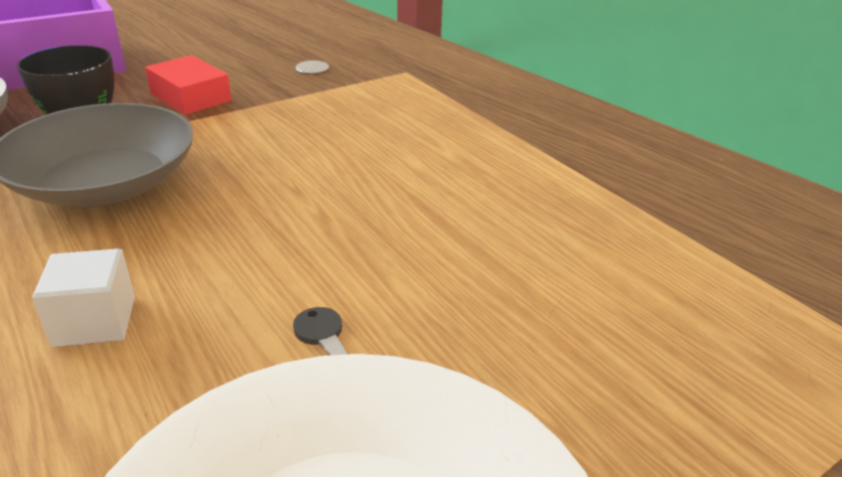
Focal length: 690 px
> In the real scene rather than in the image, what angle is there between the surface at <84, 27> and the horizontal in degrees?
approximately 90°
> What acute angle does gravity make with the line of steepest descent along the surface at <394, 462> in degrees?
approximately 88°
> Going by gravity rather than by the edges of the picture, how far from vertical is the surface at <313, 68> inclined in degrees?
approximately 89°
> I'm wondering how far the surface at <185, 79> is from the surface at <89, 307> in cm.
approximately 21.4 centimeters
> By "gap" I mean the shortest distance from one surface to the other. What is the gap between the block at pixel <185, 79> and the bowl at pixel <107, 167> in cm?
approximately 4.2 centimeters
